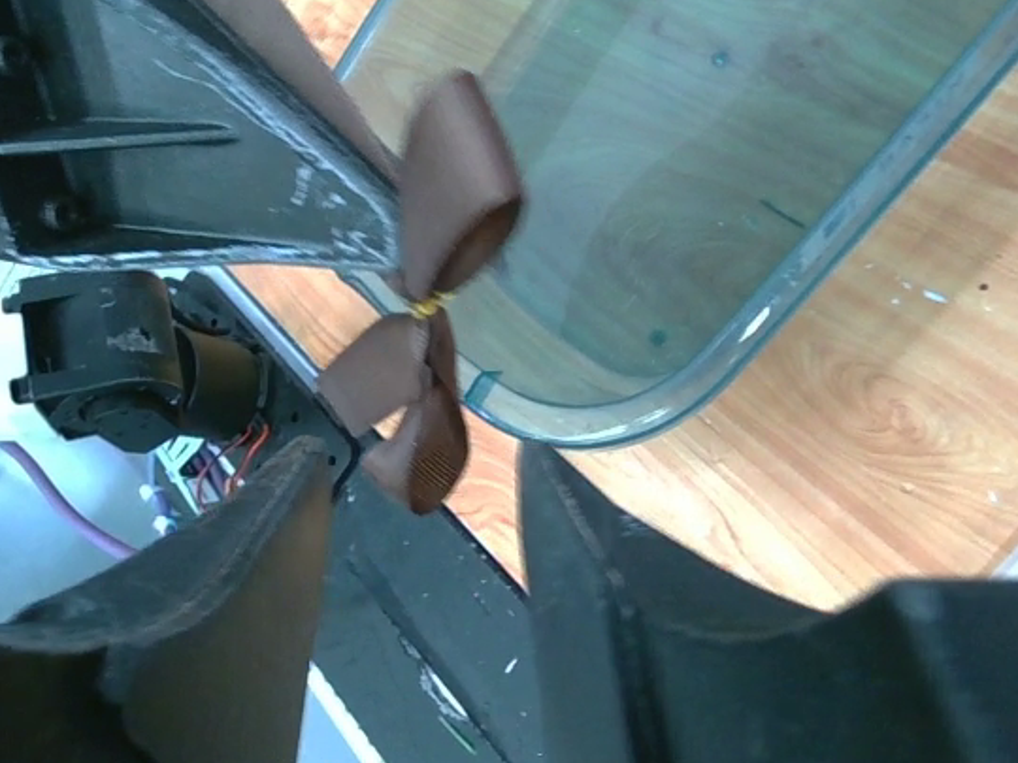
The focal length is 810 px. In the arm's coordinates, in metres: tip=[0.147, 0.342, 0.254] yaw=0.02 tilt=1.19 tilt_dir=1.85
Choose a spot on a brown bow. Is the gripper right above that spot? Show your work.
Brown bow: pixel (391, 372)
Spot straight below the gripper: (731, 514)
Error right in the image ~ 0.004 m
Error up in the image ~ 0.015 m
Image right, in the arm's axes = (cos(yaw), sin(yaw)) = (cos(0.02), sin(0.02)) = (1.000, 0.020)
Image up, in the arm's axes = (-sin(yaw), cos(yaw)) = (-0.020, 1.000)
Move = error right * image right + error up * image up = 0.004 * (1.000, 0.020) + 0.015 * (-0.020, 1.000) = (0.004, 0.015) m
New position = tip + move = (0.147, 0.342) + (0.004, 0.015) = (0.151, 0.357) m
Distance to move = sqrt(0.004**2 + 0.015**2) = 0.016 m
Lined up (within 0.02 m)? 0.016 < 0.02, so yes
